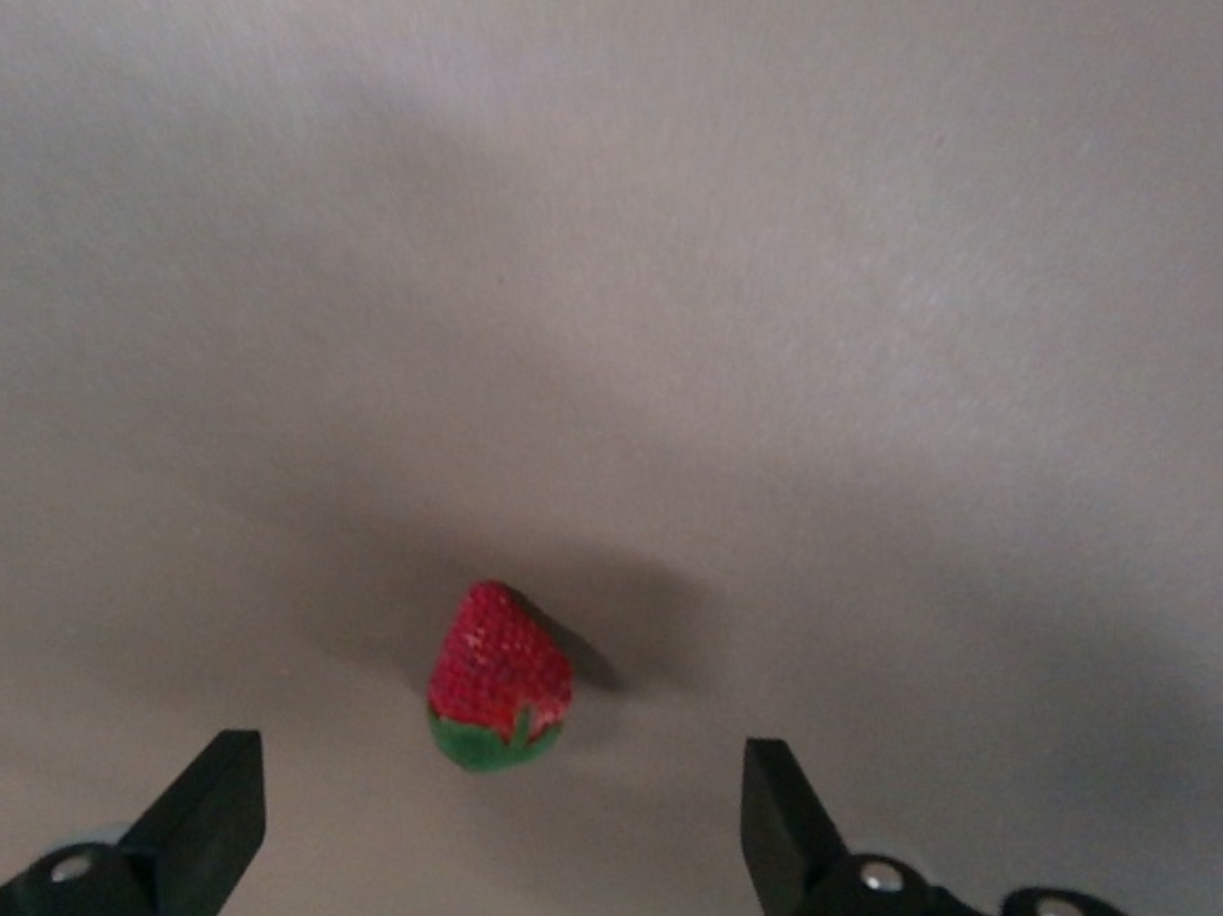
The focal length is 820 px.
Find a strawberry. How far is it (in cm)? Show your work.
Pixel: (499, 687)
Edges: (466, 767), (531, 617)
Size in the image = sqrt((531 - 466)^2 + (767 - 617)^2) = 163 px
Physical size ≈ 3.4 cm
Depth = focal length * physical size / size in the image = 820 * 3.4 / 163 = 17.1 cm
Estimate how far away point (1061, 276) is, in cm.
16.0
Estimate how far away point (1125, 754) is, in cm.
18.7
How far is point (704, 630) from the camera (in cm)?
18.4
